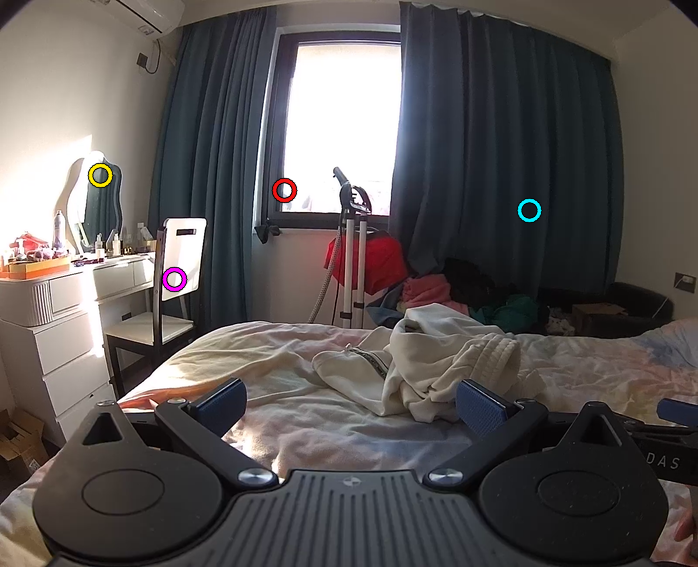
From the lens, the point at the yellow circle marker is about 1.2 m away.
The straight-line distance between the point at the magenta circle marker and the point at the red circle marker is 0.9 m.
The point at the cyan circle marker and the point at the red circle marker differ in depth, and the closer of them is the point at the cyan circle marker.
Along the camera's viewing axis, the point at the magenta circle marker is 1.3 m out.
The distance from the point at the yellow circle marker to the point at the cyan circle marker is 2.4 m.
